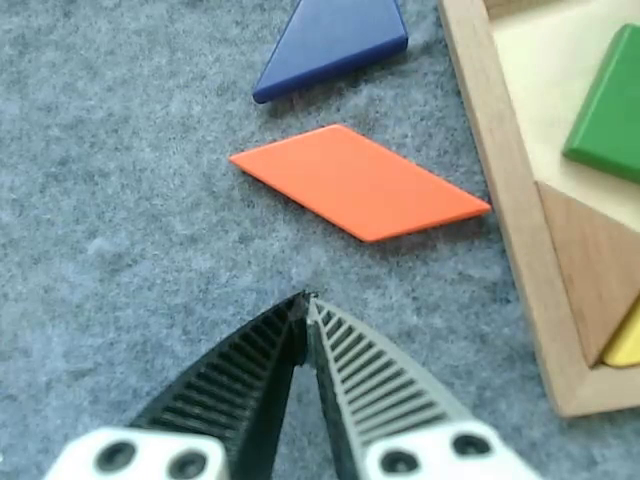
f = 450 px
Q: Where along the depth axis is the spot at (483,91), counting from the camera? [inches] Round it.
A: About 5 inches from the camera.
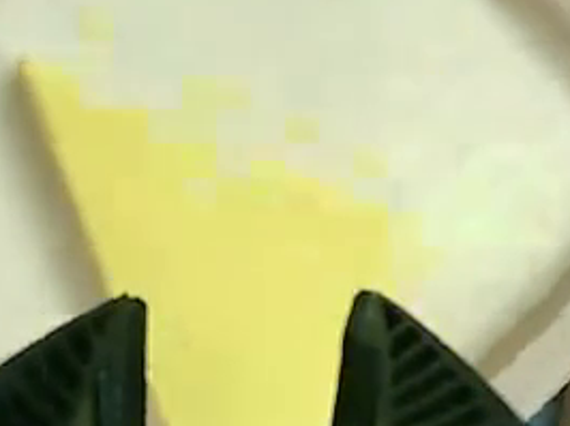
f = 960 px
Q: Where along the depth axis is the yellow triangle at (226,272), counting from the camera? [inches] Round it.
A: About 6 inches from the camera.
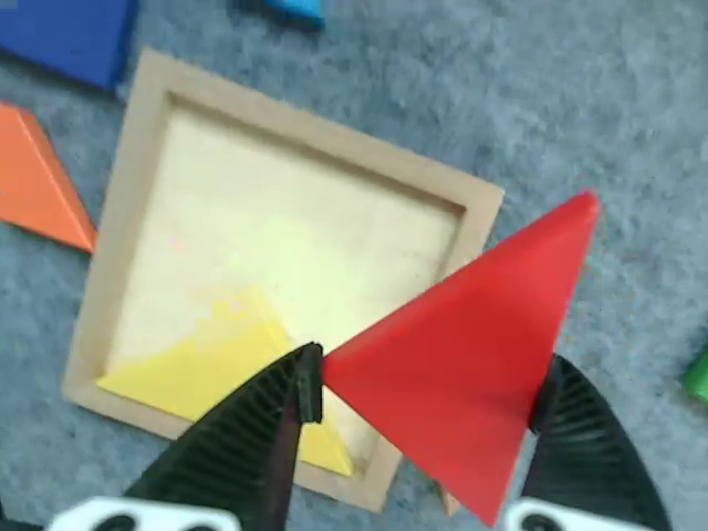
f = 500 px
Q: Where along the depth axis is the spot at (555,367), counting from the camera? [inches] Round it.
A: About 4 inches from the camera.
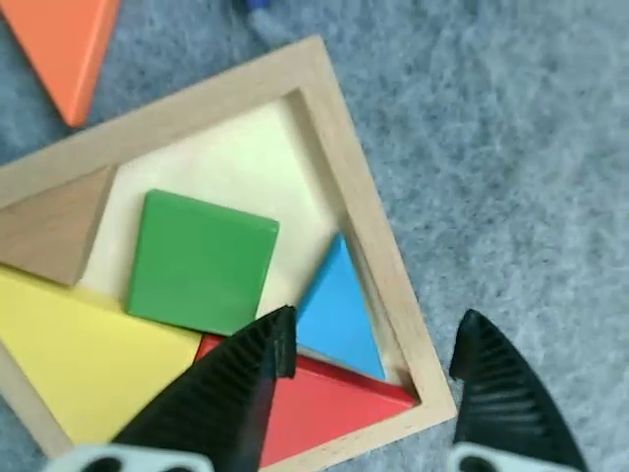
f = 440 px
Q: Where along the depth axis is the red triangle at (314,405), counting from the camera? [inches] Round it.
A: About 5 inches from the camera.
